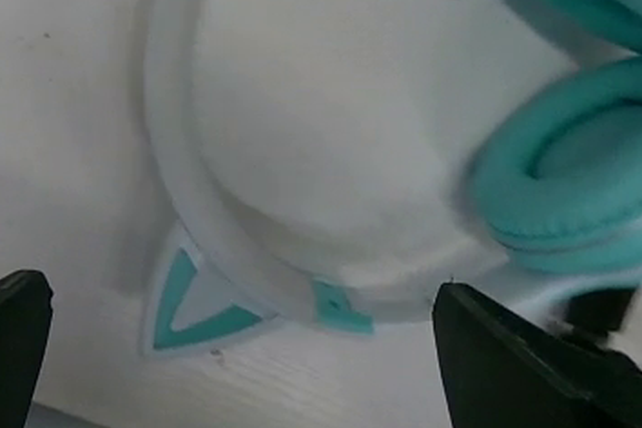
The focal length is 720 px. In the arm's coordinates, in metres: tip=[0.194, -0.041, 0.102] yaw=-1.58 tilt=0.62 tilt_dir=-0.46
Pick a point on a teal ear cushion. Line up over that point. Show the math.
Teal ear cushion: at (622, 160)
Where the gripper would land: (175, 189)
Offset right in the image ≈ 0.128 m
Offset up in the image ≈ 0.011 m
Image right, in the arm's axes = (cos(yaw), sin(yaw)) = (cos(-1.58), sin(-1.58)) = (-0.009, -1.000)
Image up, in the arm's axes = (-sin(yaw), cos(yaw)) = (1.000, -0.009)
Move = offset right × image right + offset up × image up = 0.128 × (-0.009, -1.000) + 0.011 × (1.000, -0.009) = (0.010, -0.128) m
Target = tip + move = (0.194, -0.041) + (0.010, -0.128) = (0.204, -0.169) m
Length of the move = √(0.010² + (-0.128)²) = 0.128 m
Lined up before moving (within 0.02 m)? 0.128 ≥ 0.02, so no
